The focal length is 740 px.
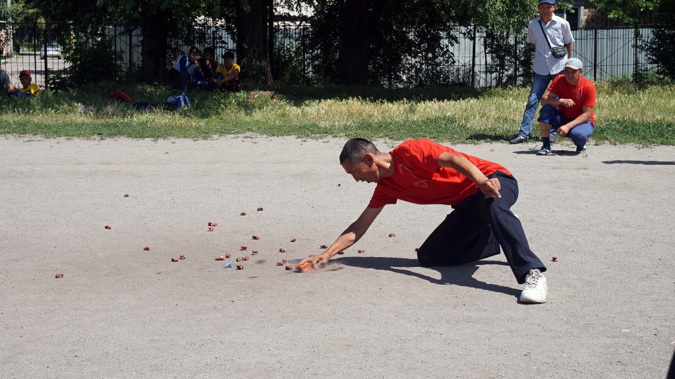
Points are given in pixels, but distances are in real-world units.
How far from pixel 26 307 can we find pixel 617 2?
24119mm

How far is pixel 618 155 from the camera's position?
1102 cm

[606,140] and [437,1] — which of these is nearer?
[606,140]

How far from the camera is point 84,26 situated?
71.9 feet

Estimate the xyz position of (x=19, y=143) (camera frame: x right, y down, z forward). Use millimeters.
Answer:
(-5485, -796, 12766)

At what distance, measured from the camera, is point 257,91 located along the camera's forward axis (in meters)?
18.2

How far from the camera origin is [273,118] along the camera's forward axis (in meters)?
15.3

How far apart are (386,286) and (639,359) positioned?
1.93m

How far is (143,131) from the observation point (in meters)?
13.7

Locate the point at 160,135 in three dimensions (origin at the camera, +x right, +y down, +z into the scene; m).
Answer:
(-3.19, -0.98, 13.36)

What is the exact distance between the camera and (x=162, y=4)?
16312 millimetres

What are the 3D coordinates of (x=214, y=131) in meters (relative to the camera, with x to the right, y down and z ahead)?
(-2.28, -1.08, 13.74)

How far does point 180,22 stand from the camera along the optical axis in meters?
16.5

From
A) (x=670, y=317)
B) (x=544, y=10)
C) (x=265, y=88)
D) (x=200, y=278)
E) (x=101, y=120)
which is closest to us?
(x=670, y=317)

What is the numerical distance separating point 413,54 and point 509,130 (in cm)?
1156

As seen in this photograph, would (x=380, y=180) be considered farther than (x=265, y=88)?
No

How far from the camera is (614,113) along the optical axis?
14961 mm

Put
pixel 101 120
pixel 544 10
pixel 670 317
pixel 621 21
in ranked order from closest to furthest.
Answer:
pixel 670 317, pixel 544 10, pixel 101 120, pixel 621 21

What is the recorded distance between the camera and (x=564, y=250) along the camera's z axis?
6453 mm

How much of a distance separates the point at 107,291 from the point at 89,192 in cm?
390

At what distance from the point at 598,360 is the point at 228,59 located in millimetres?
16382

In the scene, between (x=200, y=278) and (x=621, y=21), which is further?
(x=621, y=21)

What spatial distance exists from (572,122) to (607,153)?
820 millimetres
